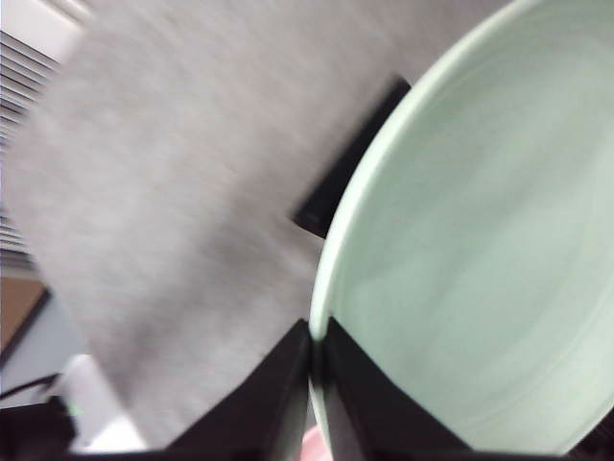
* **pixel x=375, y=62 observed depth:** 37 centimeters
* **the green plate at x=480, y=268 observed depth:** 16 centimeters
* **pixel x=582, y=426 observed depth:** 18 centimeters
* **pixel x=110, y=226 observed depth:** 48 centimeters
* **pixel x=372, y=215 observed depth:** 13 centimeters
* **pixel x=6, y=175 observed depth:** 59 centimeters
